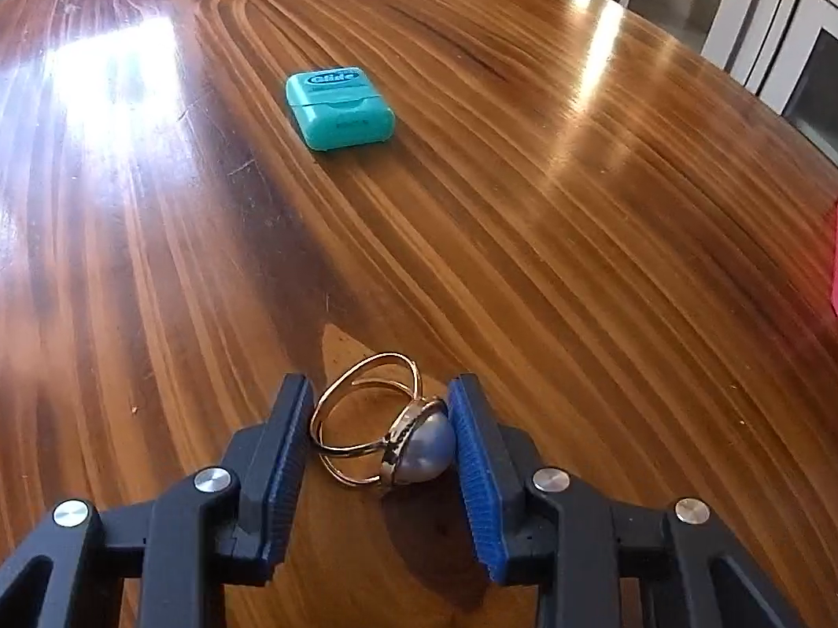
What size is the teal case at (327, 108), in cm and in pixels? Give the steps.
Real size ≈ 3.9 cm
Edge pixels: (293, 115), (382, 99)
Size in the image = √((382 - 293)² + (115 - 99)²) = 90 px
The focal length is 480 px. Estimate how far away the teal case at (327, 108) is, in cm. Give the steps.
Depth = focal length · real size / size in the image = 480 · 3.9 / 90 = 20.8 cm
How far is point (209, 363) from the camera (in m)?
0.14
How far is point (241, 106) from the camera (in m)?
0.23
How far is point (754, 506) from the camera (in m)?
0.11
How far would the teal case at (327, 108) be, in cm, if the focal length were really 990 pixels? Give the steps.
Depth = focal length · real size / size in the image = 990 · 3.9 / 90 = 42.9 cm
